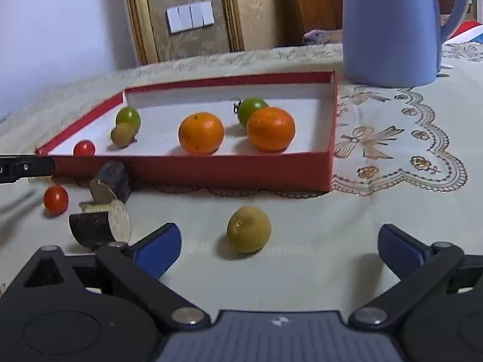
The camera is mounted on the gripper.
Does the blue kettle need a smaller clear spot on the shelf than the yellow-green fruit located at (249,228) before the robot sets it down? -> No.
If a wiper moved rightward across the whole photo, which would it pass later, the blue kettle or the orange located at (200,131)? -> The blue kettle.
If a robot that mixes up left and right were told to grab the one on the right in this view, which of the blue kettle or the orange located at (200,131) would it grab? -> The orange.
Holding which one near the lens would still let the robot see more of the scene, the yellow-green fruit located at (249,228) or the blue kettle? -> The yellow-green fruit.
